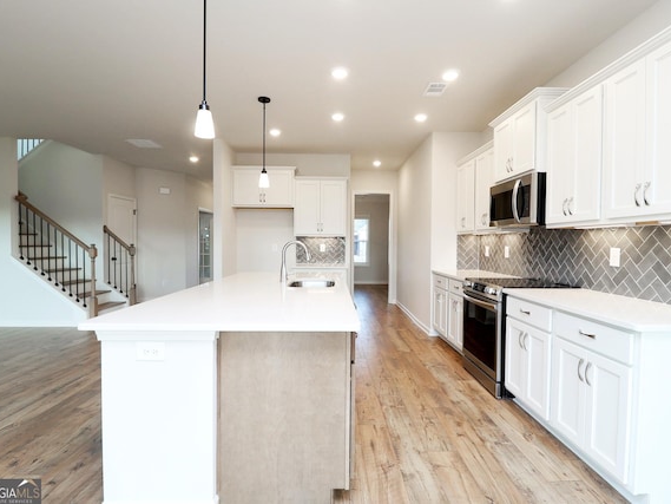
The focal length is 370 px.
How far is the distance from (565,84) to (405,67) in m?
1.39

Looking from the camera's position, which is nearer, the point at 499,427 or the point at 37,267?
the point at 499,427

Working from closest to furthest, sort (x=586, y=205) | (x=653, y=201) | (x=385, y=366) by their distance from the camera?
1. (x=653, y=201)
2. (x=586, y=205)
3. (x=385, y=366)

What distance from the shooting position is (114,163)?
664cm

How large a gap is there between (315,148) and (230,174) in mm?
1346

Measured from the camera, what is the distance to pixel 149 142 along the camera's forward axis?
550 cm

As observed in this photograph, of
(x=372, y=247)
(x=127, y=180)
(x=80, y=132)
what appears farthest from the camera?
(x=372, y=247)

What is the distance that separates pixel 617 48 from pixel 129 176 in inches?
293

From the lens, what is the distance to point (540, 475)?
195cm

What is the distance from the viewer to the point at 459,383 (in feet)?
10.6

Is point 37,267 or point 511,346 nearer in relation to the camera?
point 511,346

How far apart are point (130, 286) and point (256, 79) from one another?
531 cm

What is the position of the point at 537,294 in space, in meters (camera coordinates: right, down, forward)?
(1.38, 0.29, 2.48)

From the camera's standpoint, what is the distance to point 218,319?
5.27 ft

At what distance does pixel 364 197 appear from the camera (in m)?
10.7

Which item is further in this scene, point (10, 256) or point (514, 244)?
point (10, 256)

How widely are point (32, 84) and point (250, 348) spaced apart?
12.1 ft

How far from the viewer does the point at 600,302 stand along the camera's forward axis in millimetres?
2135

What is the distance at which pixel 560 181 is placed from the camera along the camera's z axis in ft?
8.54

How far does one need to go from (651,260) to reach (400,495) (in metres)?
2.01

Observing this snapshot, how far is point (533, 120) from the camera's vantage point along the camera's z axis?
2.83 m

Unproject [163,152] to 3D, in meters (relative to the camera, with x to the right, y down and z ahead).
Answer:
(-2.85, -1.64, 6.14)

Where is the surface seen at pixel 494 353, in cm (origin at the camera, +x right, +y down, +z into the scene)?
(127, 81, 290)
